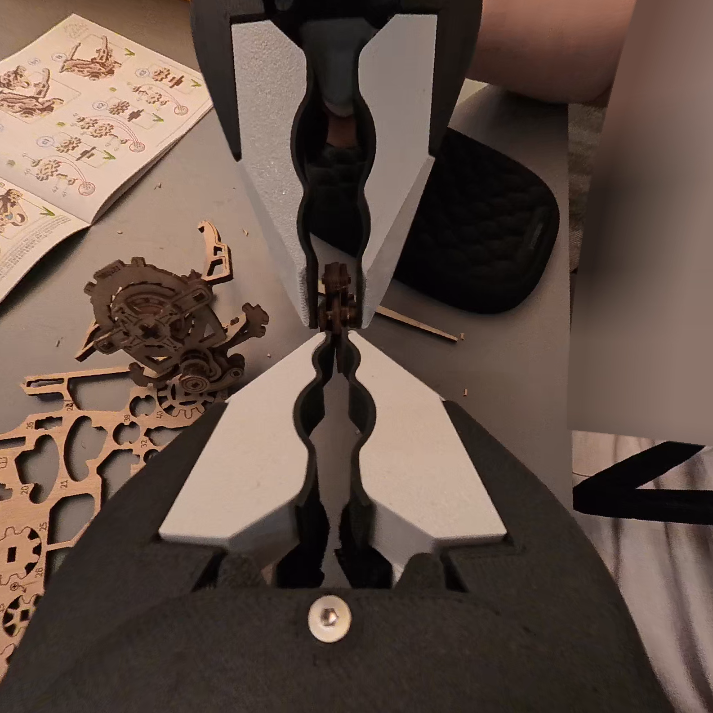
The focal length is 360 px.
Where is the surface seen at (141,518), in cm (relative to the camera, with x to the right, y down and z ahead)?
(-4.0, 3.0, 6.5)

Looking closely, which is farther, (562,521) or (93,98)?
(93,98)

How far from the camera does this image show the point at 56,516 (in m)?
0.159

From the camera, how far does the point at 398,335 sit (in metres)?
0.222

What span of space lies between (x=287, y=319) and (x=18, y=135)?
214mm

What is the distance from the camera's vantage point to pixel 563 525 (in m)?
0.067

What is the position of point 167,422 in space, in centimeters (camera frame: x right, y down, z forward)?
(-9.6, 3.4, 17.9)

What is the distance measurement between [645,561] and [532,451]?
0.271 feet

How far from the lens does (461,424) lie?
0.089m

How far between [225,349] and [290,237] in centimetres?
7.1

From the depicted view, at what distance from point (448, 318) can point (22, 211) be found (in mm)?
264

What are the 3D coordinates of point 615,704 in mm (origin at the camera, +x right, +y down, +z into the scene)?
(30, 41, 43)

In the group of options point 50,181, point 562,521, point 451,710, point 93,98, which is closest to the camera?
point 451,710

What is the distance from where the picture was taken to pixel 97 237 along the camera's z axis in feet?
0.710

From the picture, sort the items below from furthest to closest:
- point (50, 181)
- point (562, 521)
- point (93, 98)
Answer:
point (93, 98), point (50, 181), point (562, 521)

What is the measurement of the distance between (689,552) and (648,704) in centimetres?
19.7

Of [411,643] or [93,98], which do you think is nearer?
[411,643]

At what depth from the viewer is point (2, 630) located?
13.9 cm

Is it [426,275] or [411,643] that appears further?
[426,275]

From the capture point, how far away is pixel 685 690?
0.183 meters

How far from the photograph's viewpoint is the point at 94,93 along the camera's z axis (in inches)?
10.05

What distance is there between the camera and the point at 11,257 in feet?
0.641

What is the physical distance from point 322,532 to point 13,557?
0.137 metres
